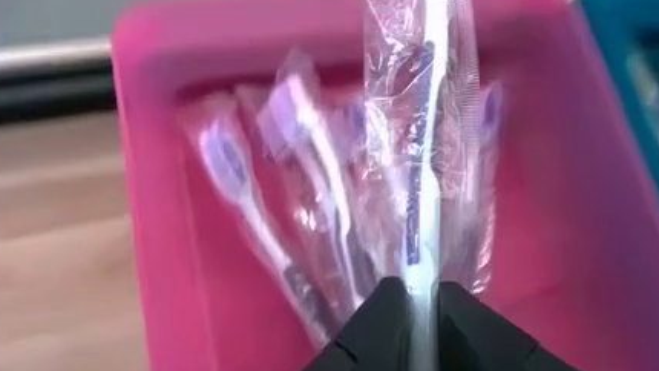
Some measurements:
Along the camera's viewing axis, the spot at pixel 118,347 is 207 mm out.
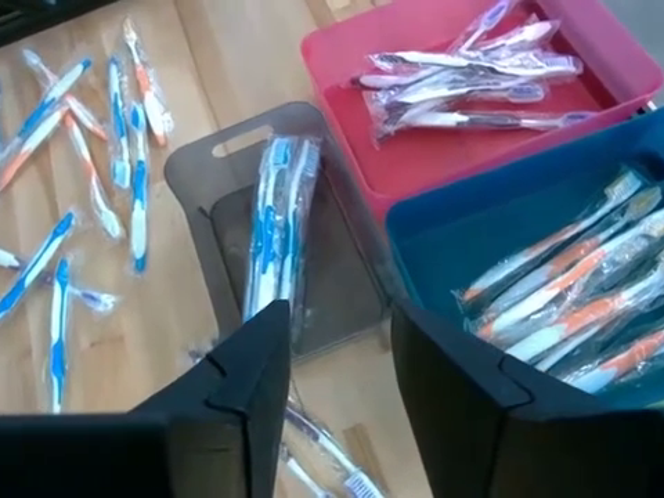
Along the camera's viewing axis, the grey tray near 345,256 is 400 mm out.
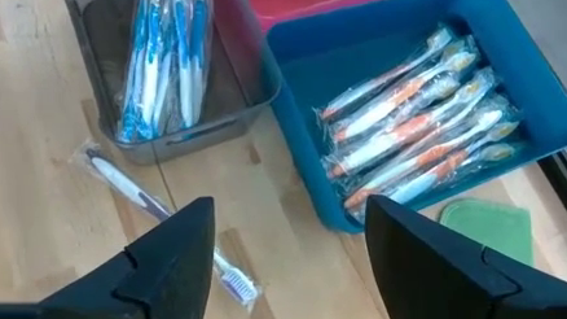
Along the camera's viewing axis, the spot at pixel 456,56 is 430 mm out.
